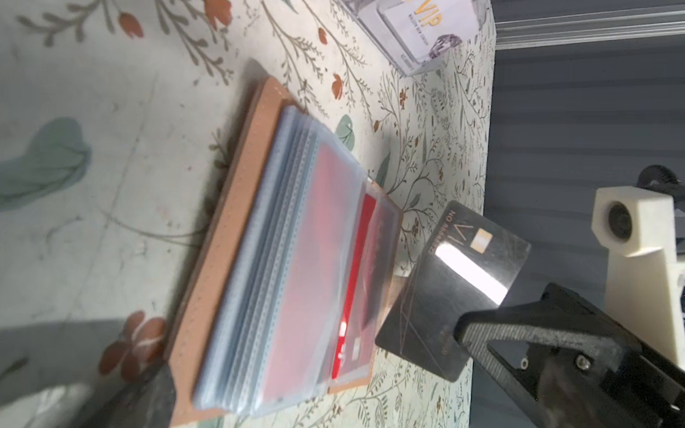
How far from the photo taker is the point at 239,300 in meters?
0.126

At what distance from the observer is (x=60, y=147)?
8.1 cm

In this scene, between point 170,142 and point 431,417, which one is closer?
point 170,142

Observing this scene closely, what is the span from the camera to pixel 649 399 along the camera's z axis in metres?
0.191

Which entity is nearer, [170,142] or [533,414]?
[170,142]

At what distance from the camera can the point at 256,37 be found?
5.02 inches

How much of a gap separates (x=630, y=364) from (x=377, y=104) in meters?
0.192

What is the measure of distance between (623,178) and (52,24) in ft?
2.595

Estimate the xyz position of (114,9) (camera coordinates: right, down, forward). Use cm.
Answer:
(-5.5, -4.6, 8.5)

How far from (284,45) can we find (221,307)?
0.305 ft

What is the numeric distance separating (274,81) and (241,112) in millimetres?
16

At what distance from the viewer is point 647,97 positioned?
2.051 feet

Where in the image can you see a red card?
(350, 295)

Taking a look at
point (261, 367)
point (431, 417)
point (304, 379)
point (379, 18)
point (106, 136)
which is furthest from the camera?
point (431, 417)

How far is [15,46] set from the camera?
7.1 centimetres

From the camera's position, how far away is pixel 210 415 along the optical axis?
0.127 m

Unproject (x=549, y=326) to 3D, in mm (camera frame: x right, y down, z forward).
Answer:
(112, 56, 204)

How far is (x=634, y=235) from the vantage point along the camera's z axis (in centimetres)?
19.0
